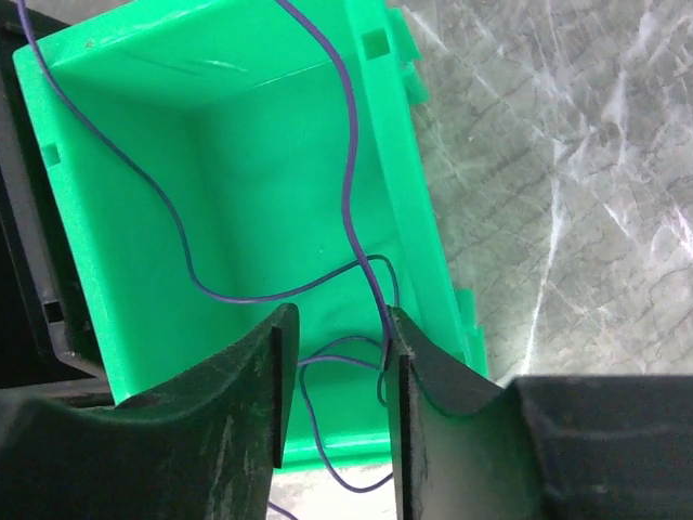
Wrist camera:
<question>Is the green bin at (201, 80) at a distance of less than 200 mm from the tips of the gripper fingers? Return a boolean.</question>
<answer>True</answer>
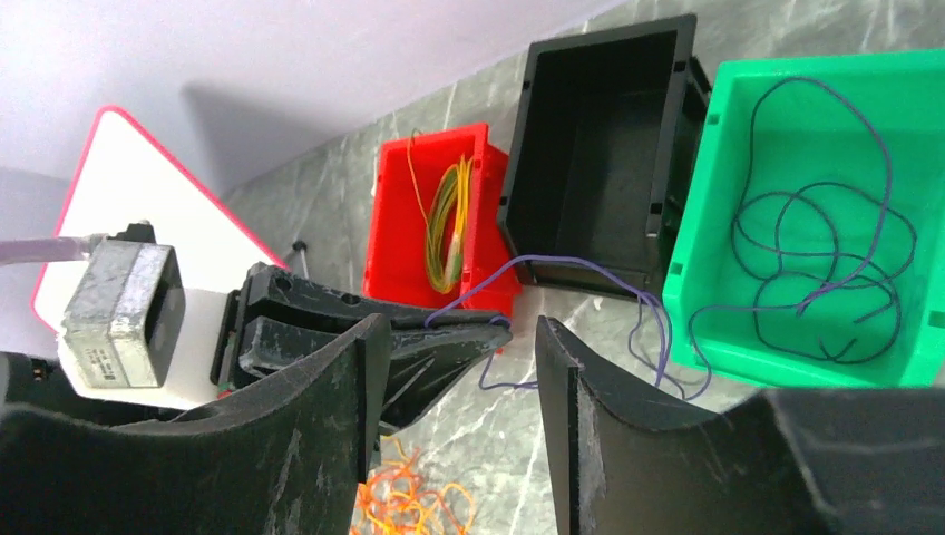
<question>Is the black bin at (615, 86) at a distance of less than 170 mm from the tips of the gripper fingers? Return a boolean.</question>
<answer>False</answer>
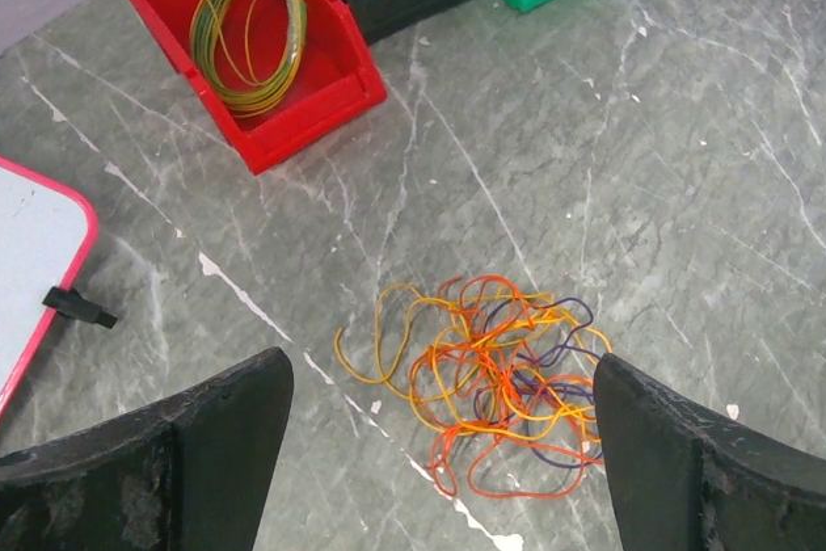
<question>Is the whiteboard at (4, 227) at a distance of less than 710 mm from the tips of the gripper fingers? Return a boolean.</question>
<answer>True</answer>
